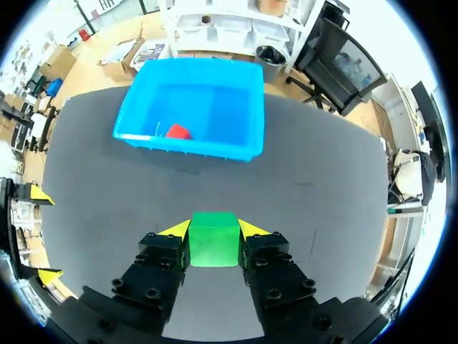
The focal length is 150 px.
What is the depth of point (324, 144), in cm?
26.6
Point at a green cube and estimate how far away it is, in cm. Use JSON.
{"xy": [213, 240], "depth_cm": 9.2}
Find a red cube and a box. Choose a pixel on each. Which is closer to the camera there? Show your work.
Red cube: at (177, 132), depth ≈ 22.9 cm
Box: at (189, 107), depth ≈ 27.1 cm
Depths: 22.9 < 27.1
Closer: red cube
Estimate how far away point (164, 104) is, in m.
0.271
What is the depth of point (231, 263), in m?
0.093
